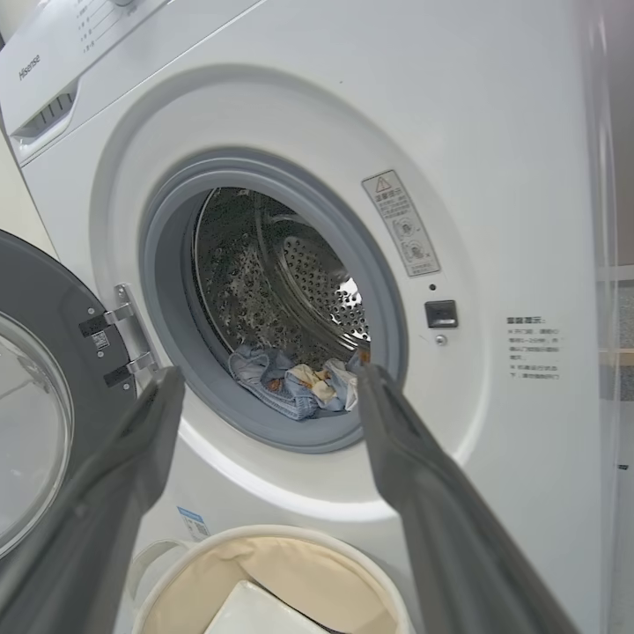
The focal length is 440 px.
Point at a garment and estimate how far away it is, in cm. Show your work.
Pixel: (260, 364)
Edge pixels: (260, 400), (290, 360)
Size in the image = √((290 - 260)² + (400 - 360)²) = 50 px
True size ≈ 6.8 cm
Depth = focal length × true size / size in the image = 440 × 6.8 / 50 = 59.8 cm
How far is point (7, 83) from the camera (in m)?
0.523
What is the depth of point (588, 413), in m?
0.285
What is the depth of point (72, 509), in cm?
6.8
